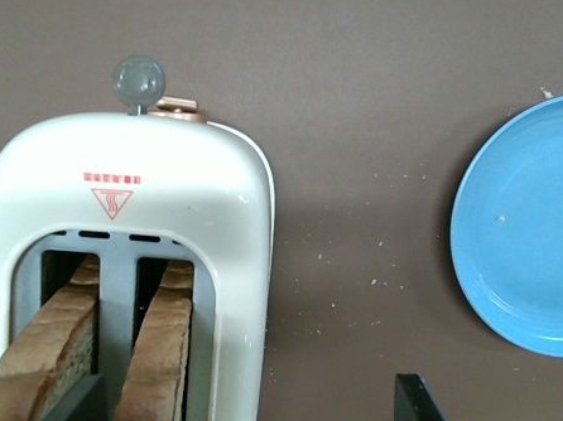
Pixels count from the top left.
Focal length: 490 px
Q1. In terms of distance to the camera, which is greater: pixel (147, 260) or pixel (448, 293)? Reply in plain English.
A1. I'd go with pixel (448, 293).

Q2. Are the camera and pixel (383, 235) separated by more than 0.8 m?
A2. no

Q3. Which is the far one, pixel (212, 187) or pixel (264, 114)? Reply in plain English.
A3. Pixel (264, 114), I'd say.

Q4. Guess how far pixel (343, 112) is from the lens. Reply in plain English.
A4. I'd estimate 0.364 m.

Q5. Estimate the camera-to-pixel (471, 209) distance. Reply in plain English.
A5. Around 0.365 m.

